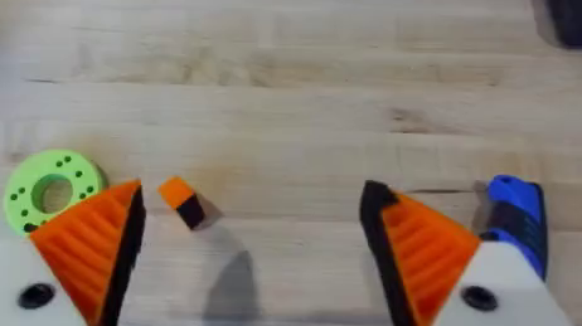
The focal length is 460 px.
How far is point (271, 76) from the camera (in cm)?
47.0
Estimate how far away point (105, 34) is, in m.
0.49
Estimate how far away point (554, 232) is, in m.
0.41
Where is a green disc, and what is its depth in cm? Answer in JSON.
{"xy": [49, 166], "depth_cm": 42.3}
